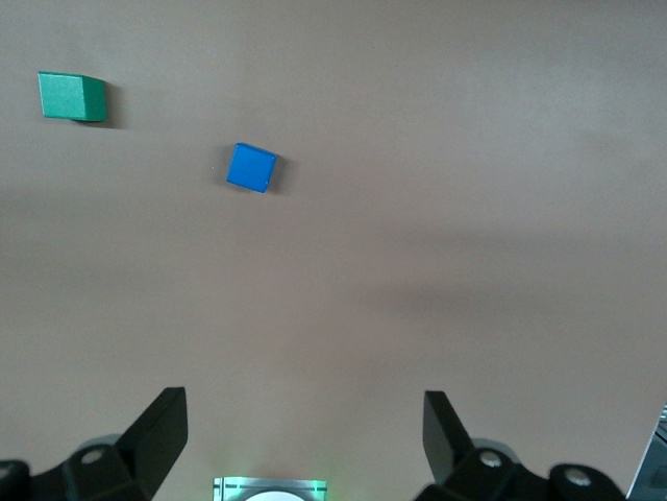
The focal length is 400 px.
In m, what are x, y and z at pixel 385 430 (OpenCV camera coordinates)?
(0.083, 0.303, 0.684)

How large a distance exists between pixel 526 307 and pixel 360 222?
0.994ft

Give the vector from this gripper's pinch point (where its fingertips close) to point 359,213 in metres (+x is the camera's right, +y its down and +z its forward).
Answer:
(0.043, -0.115, 0.411)

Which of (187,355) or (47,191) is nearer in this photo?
(47,191)

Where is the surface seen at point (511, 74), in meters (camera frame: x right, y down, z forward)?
(0.234, -0.237, 0.535)

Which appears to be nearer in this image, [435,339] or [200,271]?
[200,271]

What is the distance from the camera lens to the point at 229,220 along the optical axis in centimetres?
56.5

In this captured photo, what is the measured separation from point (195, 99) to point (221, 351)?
364 millimetres

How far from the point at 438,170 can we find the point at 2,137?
1.886ft

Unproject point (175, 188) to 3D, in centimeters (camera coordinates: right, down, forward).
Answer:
(-21.9, -8.7, 54.7)

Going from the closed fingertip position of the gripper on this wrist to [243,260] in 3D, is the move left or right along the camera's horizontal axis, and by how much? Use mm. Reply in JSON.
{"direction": "left", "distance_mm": 123}

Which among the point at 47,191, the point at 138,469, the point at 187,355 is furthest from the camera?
the point at 187,355

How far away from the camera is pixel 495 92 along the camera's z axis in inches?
21.28

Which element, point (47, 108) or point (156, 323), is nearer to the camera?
point (47, 108)

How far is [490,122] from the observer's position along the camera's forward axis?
0.55 m

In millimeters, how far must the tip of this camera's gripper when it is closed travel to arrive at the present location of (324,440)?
580

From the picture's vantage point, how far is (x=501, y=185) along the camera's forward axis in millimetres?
578

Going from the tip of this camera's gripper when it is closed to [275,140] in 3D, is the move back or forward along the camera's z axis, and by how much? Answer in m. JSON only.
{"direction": "forward", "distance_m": 0.375}

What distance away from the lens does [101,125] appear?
0.52 m

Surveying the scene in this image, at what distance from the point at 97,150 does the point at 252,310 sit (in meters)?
0.30

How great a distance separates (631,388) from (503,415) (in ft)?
0.74

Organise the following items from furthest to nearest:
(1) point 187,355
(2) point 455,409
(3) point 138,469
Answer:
(2) point 455,409, (1) point 187,355, (3) point 138,469

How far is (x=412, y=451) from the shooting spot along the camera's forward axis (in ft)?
2.30

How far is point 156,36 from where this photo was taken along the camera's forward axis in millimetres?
493

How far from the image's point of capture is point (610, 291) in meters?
0.64

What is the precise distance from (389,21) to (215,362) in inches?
21.36

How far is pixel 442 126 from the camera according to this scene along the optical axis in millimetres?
549
